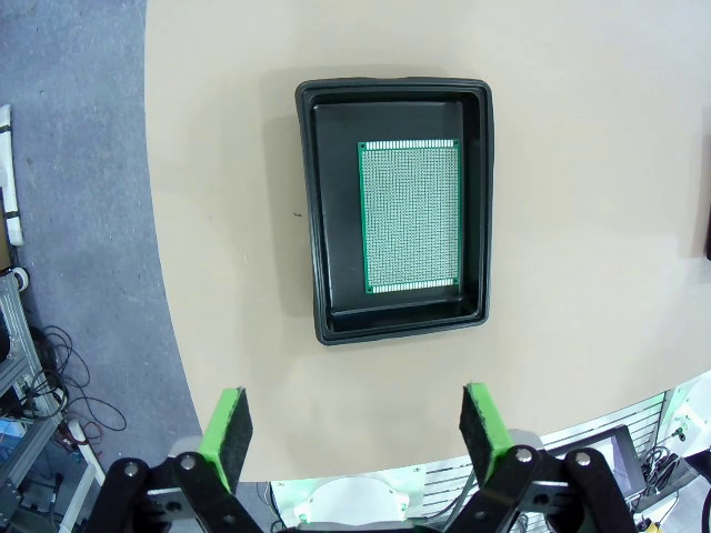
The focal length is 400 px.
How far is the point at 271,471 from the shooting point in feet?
1.220

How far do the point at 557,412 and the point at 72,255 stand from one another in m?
1.353

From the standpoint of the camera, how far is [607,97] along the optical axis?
297 millimetres

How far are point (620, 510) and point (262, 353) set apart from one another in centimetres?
29.7

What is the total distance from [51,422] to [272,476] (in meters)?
1.260

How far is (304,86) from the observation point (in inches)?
9.32

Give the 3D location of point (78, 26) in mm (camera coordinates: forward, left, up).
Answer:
(849, 859, 762)

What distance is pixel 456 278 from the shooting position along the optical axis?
0.328m

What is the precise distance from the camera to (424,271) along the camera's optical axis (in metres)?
0.322

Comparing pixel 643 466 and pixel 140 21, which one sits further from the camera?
pixel 140 21

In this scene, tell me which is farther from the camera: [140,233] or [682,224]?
[140,233]

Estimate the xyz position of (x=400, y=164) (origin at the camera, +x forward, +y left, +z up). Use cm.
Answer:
(29.2, -3.4, 8.0)

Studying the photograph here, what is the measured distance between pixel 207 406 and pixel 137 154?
970 millimetres

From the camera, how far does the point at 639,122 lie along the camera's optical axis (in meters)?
0.309

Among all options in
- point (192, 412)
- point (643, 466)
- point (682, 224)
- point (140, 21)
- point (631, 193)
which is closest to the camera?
point (631, 193)

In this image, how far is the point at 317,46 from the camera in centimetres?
25.8

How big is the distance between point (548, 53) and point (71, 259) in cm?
136.1

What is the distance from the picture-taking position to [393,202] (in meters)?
0.301

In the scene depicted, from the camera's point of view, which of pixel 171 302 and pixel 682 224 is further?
pixel 682 224

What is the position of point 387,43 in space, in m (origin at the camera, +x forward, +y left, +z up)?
(0.264, -0.023, 0.169)

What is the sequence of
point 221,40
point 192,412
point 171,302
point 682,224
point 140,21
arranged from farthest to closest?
1. point 192,412
2. point 140,21
3. point 682,224
4. point 171,302
5. point 221,40

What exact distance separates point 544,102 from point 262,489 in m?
1.597

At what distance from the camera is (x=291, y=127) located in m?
0.275
